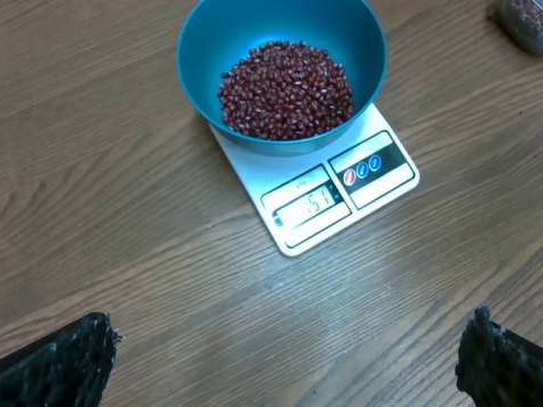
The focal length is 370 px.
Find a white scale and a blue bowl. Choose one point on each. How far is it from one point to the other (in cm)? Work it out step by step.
White scale: at (318, 190), depth ≈ 34.4 cm
Blue bowl: at (230, 26), depth ≈ 33.9 cm
Gap across the image ≈ 17.2 cm
Depth gap = 34.4 − 33.9 = 0.5 cm
Total distance = √(gap across the image² + depth gap²) = √(17.2² + 0.5²) = 17.2 cm
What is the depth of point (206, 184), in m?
0.36
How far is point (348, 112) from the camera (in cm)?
33.0
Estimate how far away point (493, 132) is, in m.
0.38
